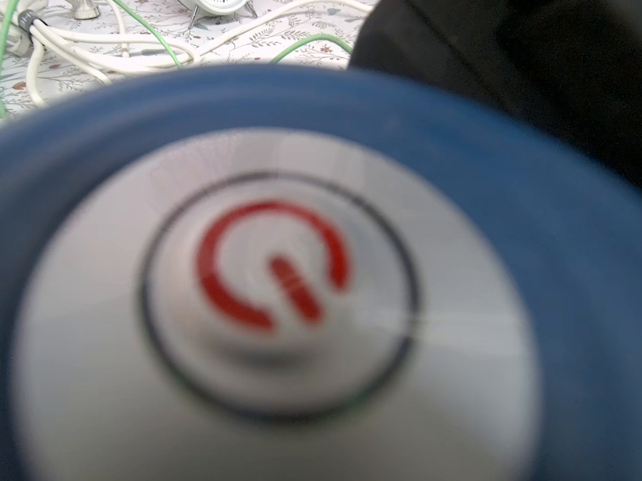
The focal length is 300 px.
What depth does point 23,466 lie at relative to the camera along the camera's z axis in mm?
35

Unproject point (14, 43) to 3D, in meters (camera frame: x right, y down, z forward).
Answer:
(-0.290, -0.177, 0.242)

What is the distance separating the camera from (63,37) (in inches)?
9.01

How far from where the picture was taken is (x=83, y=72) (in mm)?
247

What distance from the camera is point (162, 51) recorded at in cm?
29.2

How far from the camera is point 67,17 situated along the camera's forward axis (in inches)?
12.67

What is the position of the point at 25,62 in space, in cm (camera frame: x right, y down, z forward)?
(-28.5, -16.4, 24.9)

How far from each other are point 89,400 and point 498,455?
0.240 feet

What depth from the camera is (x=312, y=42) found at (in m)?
0.338

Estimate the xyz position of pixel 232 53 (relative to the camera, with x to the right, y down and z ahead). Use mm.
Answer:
(-93, -180, 303)

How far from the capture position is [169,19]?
1.139 ft

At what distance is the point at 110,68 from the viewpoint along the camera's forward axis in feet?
0.780

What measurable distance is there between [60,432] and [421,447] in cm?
6.3

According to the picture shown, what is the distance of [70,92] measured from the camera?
22.6 cm

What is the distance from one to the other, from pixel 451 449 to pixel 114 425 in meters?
0.060
